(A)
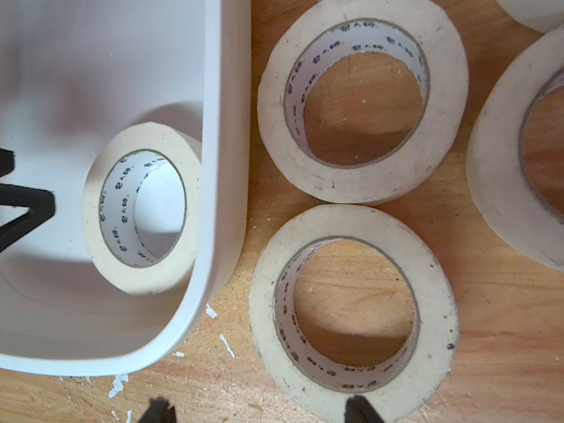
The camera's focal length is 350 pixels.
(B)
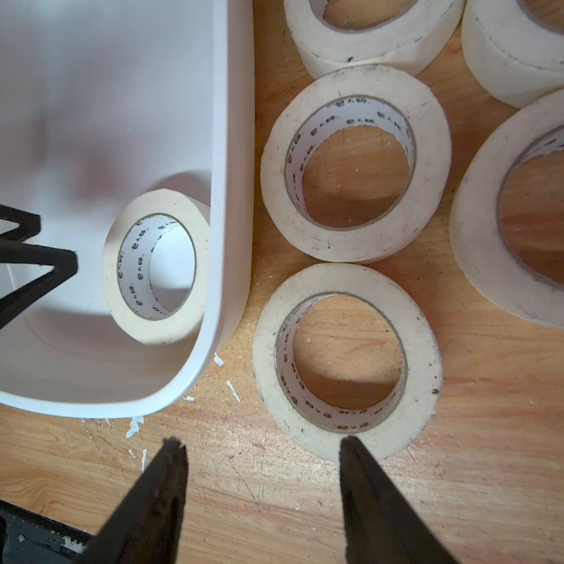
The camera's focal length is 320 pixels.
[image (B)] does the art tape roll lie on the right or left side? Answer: right
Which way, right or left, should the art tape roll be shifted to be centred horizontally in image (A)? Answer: left
